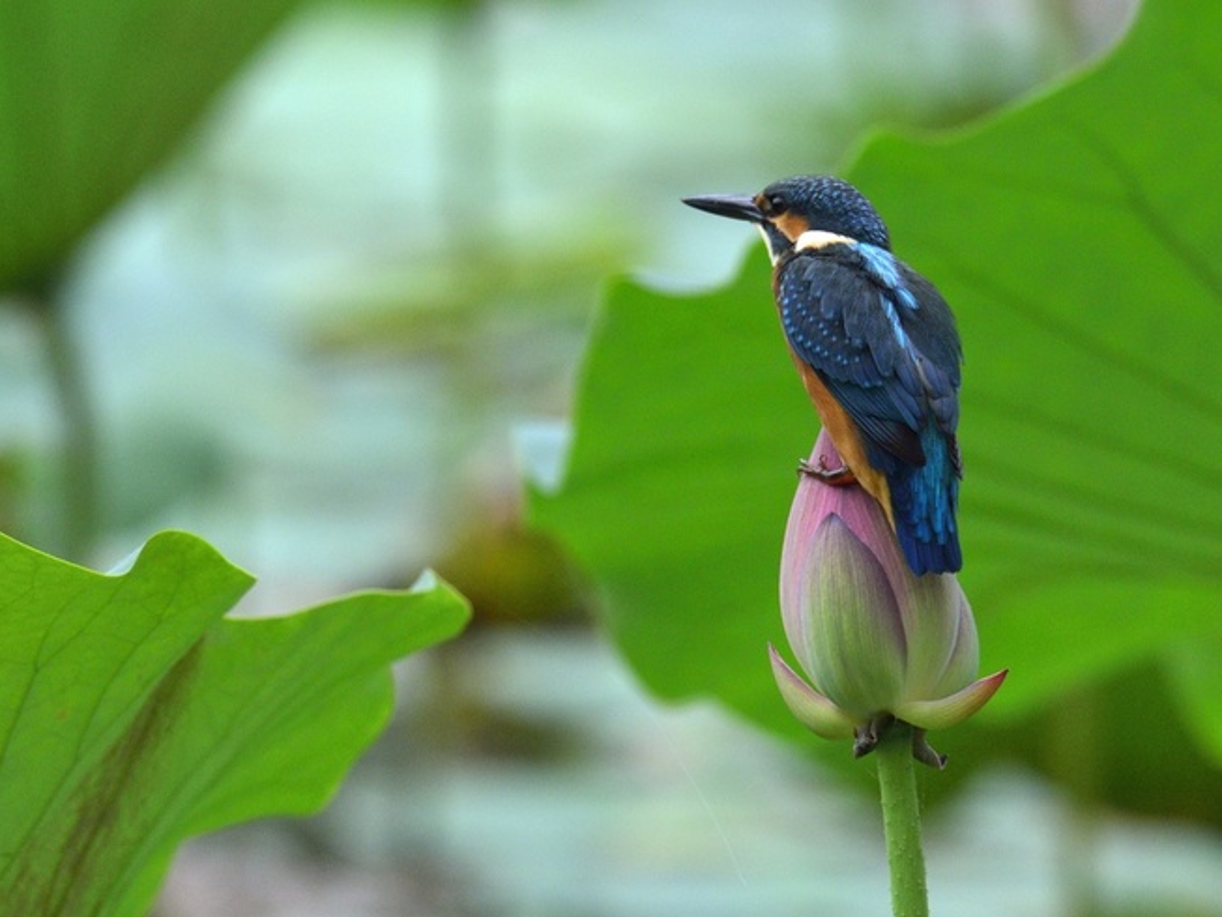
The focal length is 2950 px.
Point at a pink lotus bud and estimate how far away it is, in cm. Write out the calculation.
Location: (869, 624)
Endpoints: (801, 478), (936, 762)
Apparent size = sqrt((936 - 801)**2 + (762 - 478)**2) = 314 px
Real size ~ 8.8 cm
Distance from the camera = focal length * real size / apparent size = 2950 * 8.8 / 314 = 82.7 cm
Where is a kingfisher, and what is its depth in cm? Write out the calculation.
Location: (867, 354)
Endpoints: (792, 178), (957, 567)
Apparent size = sqrt((957 - 792)**2 + (567 - 178)**2) = 423 px
Real size ~ 12.1 cm
Distance from the camera = focal length * real size / apparent size = 2950 * 12.1 / 423 = 84.4 cm
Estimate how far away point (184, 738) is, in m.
0.961
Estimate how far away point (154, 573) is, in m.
0.912
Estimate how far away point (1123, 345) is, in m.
1.165
